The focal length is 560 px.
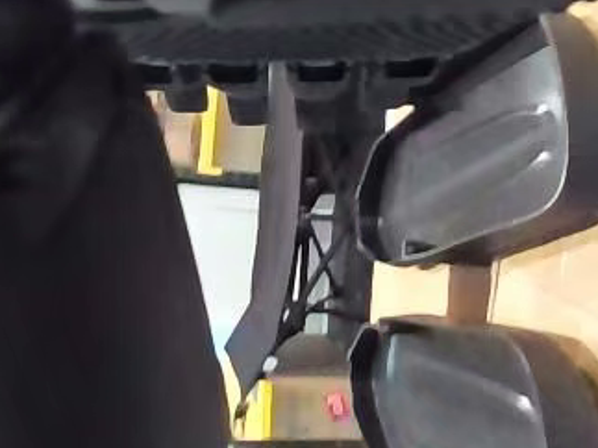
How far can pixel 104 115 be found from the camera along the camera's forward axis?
2.04 inches

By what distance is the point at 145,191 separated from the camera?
58mm

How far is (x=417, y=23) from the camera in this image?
6.5cm

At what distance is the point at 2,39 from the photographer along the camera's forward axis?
0.148ft

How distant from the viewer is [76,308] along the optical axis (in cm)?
5.2

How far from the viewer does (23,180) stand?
0.045 meters

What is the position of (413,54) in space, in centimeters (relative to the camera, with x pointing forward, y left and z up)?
(8.3, -1.7, 2.5)

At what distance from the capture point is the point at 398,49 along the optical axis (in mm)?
78

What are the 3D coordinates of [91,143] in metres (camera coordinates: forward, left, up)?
(0.051, 0.020, 0.008)

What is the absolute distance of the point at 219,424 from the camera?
0.242 feet

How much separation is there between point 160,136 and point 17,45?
19 mm

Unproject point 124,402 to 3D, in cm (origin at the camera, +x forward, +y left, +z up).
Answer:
(5.8, 1.8, -1.9)

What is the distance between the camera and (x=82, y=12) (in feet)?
0.166
